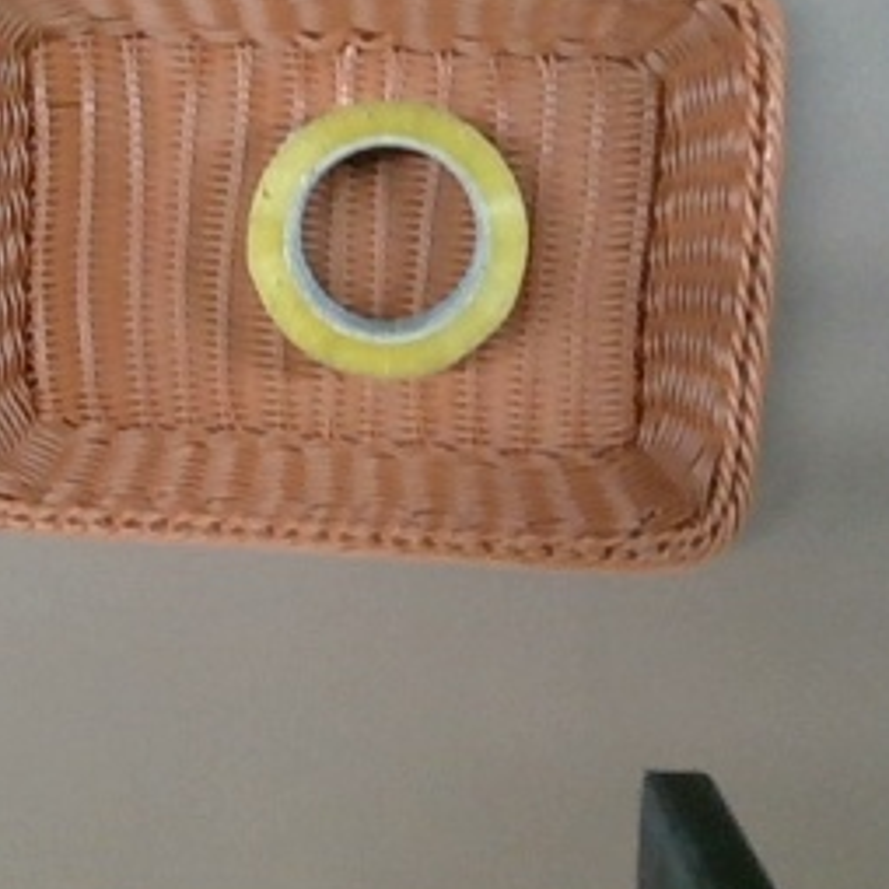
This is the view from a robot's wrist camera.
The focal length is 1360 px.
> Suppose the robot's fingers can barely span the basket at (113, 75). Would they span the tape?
Yes.
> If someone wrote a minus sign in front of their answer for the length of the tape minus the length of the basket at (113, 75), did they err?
No.
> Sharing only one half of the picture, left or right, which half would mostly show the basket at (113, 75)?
Left.
